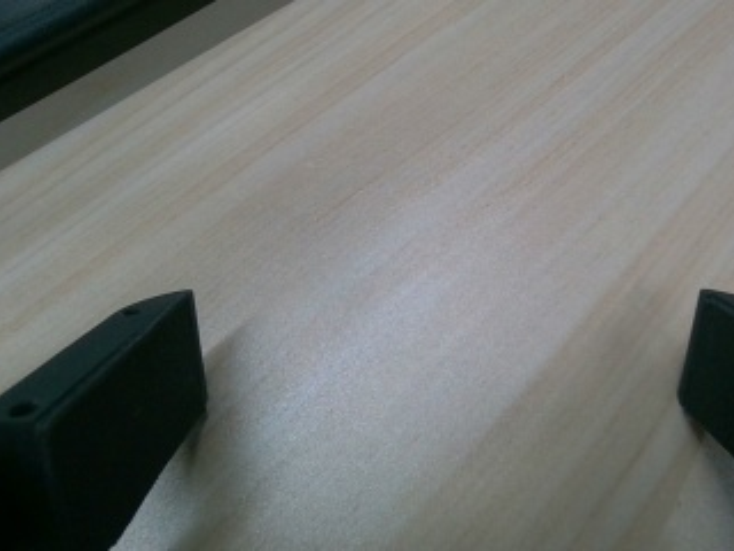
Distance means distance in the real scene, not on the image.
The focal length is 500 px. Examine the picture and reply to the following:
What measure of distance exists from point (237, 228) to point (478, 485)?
2.88 inches

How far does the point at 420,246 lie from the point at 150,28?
108mm

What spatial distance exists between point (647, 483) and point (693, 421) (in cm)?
1.3

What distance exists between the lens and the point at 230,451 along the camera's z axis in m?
0.090

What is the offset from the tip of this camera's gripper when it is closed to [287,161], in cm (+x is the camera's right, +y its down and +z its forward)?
(-3.5, -3.5, 1.0)

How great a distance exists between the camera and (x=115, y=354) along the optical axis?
6.5cm

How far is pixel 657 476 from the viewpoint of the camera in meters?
0.082

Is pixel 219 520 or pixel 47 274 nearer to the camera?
pixel 219 520

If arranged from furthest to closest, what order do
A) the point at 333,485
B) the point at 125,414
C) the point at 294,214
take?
the point at 294,214 → the point at 333,485 → the point at 125,414

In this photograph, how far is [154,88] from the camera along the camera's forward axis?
0.454ft

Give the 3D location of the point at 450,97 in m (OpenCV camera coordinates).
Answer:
(0.022, -0.047, 0.131)

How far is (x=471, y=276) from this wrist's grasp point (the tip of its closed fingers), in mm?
13

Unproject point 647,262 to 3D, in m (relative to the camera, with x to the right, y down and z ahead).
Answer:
(0.060, -0.003, 0.103)

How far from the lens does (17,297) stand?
108 millimetres

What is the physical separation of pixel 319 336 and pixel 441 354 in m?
0.024

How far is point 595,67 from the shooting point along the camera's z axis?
134mm

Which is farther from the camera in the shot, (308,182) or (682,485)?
(308,182)

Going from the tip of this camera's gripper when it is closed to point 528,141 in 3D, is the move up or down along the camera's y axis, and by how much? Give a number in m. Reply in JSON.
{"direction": "up", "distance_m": 0.041}

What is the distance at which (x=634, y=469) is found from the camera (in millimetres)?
84

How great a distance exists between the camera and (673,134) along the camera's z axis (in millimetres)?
120

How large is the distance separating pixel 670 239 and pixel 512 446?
0.193ft

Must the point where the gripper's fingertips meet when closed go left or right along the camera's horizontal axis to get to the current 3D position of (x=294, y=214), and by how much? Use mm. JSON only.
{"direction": "left", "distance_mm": 32}

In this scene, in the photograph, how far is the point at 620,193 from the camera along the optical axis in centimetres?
11.2

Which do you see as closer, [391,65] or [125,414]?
[125,414]

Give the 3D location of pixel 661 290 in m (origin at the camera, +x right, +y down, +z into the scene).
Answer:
(0.061, 0.003, 0.100)

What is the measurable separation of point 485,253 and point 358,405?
0.042m

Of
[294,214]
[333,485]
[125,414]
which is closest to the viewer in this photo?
[125,414]
